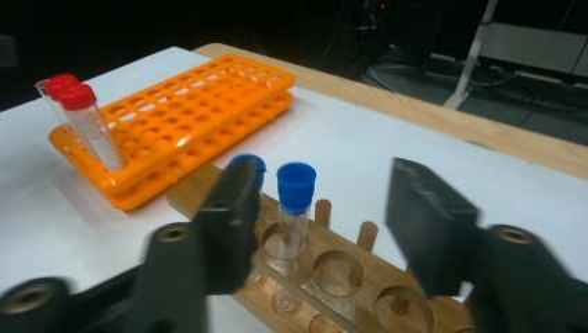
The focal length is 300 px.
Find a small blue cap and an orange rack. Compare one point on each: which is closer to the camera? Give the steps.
Small blue cap: at (297, 174), depth ≈ 12.7 cm
Orange rack: at (176, 122), depth ≈ 29.9 cm
Comparison: 12.7 < 29.9
Closer: small blue cap
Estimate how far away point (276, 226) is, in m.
0.157
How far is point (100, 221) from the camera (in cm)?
26.9
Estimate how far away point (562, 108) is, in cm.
148.8
